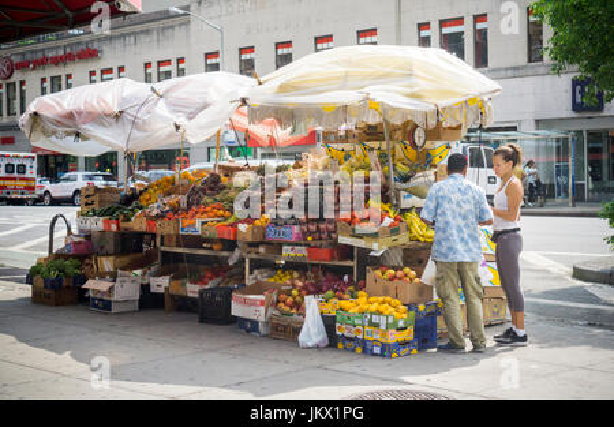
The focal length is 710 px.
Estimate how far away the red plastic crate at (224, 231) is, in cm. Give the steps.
Opposite edges: (216, 232), (236, 232)
Physical size ≈ 25.3 cm
Apparent size = 236 - 216 = 20 px
Depth = focal length · physical size / apparent size = 710 · 25.3 / 20 = 898.1 cm
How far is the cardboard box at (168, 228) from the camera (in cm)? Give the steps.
Opposite edges: (155, 227), (179, 227)
Physical size ≈ 32.0 cm
Apparent size = 179 - 155 = 24 px
Depth = focal length · physical size / apparent size = 710 · 32.0 / 24 = 946.7 cm
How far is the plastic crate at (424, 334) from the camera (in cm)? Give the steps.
Opposite edges: (425, 315), (426, 350)
Physical size ≈ 35.1 cm
Apparent size = √((426 - 425)² + (350 - 315)²) = 35 px
Depth = focal length · physical size / apparent size = 710 · 35.1 / 35 = 712.0 cm
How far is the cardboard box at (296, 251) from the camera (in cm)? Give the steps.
Opposite edges: (281, 251), (307, 252)
Physical size ≈ 30.1 cm
Apparent size = √((307 - 281)² + (252 - 251)²) = 26 px
Depth = focal length · physical size / apparent size = 710 · 30.1 / 26 = 822.0 cm
